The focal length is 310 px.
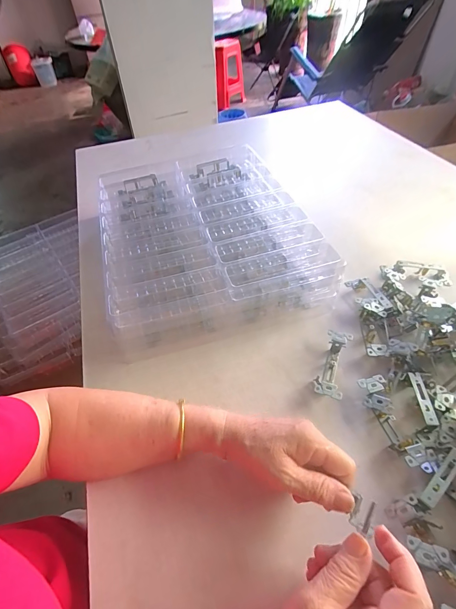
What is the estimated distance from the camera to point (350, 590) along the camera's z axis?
0.21 meters

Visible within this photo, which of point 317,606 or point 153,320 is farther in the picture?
point 153,320

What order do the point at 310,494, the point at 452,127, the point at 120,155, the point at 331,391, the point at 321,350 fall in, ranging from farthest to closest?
the point at 452,127, the point at 120,155, the point at 321,350, the point at 331,391, the point at 310,494

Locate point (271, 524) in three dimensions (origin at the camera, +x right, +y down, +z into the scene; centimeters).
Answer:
(4.4, 22.8, 30.5)

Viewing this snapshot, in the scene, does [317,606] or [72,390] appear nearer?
[317,606]

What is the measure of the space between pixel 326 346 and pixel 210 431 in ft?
0.75

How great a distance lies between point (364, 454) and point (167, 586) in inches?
9.83

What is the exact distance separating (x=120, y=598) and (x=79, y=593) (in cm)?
5.8

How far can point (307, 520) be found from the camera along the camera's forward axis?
0.30 m

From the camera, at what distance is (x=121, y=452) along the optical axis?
0.31m

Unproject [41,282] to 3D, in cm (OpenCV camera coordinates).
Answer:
(-49.4, -5.4, 78.5)

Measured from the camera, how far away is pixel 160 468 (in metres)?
0.34

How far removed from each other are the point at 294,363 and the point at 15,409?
1.127 feet

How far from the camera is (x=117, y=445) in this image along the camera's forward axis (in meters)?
0.31

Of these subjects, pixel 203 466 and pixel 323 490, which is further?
pixel 203 466

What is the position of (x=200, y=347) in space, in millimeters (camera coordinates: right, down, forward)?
(-44, 68, 464)

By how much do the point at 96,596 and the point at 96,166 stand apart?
104.2cm

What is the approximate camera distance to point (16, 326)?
0.67 metres

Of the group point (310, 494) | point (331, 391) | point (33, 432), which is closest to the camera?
point (310, 494)

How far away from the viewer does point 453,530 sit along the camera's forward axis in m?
0.30

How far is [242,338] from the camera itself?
0.47 meters

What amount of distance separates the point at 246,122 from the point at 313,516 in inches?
46.70

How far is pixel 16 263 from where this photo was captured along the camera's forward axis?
0.83 m
